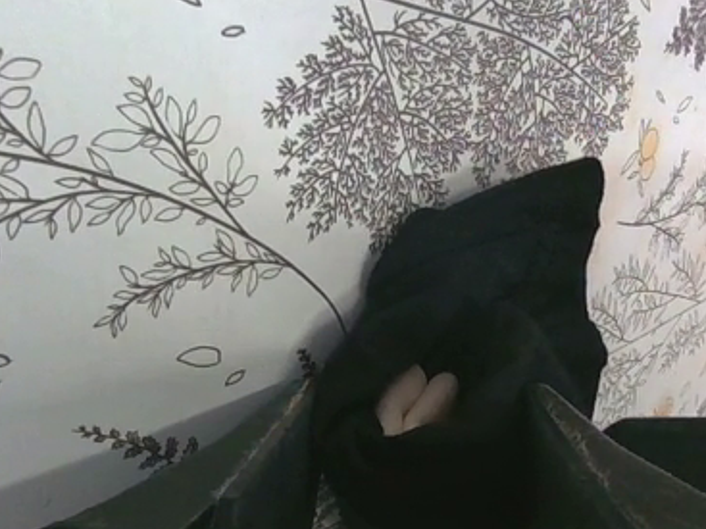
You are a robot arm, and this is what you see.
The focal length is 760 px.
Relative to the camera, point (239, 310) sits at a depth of 5 inches.
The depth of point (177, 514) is 3 inches.
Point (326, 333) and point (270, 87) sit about 2 inches from each other.
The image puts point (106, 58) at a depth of 4 inches.
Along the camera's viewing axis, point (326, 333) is 6 inches out.
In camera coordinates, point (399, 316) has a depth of 6 inches.
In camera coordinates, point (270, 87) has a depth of 5 inches.
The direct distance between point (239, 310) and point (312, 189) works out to 1 inch.
